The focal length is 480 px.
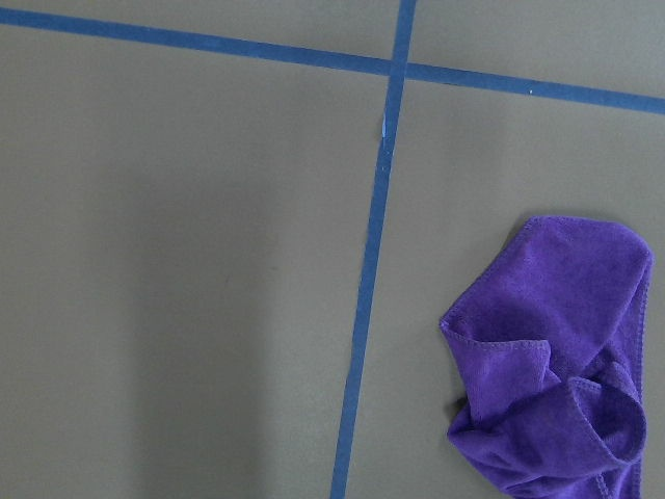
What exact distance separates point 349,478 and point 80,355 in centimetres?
20.1

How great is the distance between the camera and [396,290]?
1.055ft

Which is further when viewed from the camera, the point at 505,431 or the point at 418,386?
the point at 418,386

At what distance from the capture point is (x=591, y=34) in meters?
0.309

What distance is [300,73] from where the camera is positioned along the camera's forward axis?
309 mm

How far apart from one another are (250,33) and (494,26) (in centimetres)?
15.6

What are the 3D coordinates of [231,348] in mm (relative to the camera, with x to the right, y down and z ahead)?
(-69, 68, 323)

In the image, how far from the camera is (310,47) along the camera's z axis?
12.11 inches

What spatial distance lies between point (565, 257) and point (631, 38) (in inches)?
5.81

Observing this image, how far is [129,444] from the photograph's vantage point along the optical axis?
1.074ft

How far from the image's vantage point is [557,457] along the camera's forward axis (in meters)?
0.278

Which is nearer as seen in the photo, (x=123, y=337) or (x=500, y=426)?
(x=500, y=426)

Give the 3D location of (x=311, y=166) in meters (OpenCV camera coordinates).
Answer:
(-0.015, -0.053, 0.314)

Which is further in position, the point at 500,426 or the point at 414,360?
the point at 414,360

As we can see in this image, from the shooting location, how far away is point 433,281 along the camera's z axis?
322 mm

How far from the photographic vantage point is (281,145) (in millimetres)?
312

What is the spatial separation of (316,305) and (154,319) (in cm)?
10.9

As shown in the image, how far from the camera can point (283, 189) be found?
31.5cm

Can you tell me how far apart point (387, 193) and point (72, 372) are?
24.3cm

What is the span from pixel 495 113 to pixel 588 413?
0.656 feet

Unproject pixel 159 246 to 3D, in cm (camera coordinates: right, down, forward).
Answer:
(-11.5, -0.1, 31.7)
